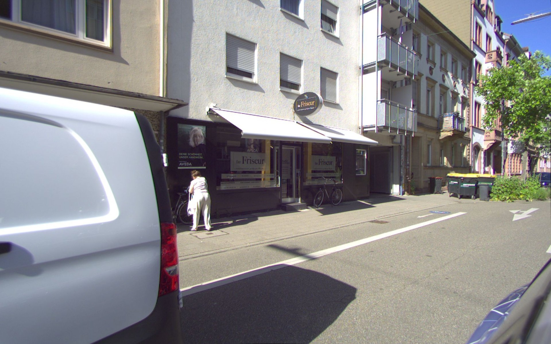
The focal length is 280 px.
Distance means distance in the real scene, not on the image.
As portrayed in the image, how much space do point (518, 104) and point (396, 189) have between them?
307 inches

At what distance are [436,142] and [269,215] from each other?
15481 millimetres

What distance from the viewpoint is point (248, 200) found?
9331 millimetres

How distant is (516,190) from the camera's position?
1507 cm

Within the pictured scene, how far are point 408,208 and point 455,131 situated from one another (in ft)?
41.7

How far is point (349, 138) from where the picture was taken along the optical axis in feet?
34.0

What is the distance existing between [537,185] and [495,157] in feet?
51.6

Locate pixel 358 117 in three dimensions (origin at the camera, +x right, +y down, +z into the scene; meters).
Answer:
(4.09, -2.30, 13.42)

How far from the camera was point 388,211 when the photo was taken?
10595 mm

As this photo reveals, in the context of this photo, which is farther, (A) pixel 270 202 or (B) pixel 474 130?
(B) pixel 474 130

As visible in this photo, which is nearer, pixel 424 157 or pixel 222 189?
pixel 222 189

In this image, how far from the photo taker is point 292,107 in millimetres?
10586

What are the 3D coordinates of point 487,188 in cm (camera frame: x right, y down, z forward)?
(1141, 99, 1509)

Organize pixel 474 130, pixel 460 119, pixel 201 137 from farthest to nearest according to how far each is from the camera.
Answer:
pixel 474 130 > pixel 460 119 > pixel 201 137

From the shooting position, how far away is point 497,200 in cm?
1478

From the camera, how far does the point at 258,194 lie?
9539 mm

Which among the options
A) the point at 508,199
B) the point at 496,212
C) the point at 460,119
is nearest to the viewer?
the point at 496,212

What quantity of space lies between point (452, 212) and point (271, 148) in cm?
705

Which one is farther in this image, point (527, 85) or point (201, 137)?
point (527, 85)

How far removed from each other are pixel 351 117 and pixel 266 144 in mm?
5160

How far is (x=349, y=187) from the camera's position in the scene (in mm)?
12815

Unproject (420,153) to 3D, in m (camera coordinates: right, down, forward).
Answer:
(9.44, -0.94, 18.09)

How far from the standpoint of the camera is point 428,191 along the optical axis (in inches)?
704
